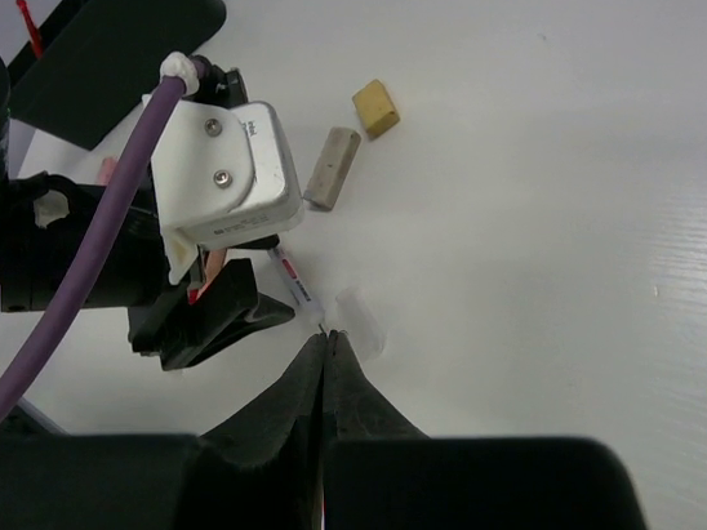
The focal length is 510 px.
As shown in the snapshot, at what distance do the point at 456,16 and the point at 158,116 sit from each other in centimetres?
24.7

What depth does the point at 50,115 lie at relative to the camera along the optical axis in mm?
515

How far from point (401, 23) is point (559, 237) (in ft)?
0.654

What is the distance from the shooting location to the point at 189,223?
0.559ft

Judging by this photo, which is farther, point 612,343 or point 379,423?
point 612,343

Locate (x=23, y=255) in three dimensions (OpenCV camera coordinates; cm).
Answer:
(-12.7, -0.3, 19.3)

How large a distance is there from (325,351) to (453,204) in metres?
0.190

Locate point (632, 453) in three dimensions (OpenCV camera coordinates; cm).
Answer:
(11.8, 7.9, 21.2)

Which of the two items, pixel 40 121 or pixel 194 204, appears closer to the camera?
pixel 194 204

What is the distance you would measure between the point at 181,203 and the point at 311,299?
168 millimetres

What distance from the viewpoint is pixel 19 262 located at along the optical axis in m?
0.193

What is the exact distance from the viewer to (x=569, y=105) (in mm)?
274

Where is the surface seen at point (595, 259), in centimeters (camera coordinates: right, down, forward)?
(11.5, -0.2, 24.4)

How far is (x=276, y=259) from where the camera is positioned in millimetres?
353

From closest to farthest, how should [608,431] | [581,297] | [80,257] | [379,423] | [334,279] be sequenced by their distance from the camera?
1. [379,423]
2. [80,257]
3. [608,431]
4. [581,297]
5. [334,279]

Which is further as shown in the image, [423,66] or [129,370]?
[129,370]

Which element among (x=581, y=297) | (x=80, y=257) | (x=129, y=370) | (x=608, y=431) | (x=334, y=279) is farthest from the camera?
(x=129, y=370)

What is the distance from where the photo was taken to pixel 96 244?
5.90 inches

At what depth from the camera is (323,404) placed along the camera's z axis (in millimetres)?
91

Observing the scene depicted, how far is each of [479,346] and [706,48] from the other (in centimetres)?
17.9

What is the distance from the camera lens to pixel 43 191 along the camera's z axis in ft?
0.665

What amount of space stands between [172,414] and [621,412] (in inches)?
11.72

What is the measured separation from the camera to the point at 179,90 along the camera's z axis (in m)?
0.162
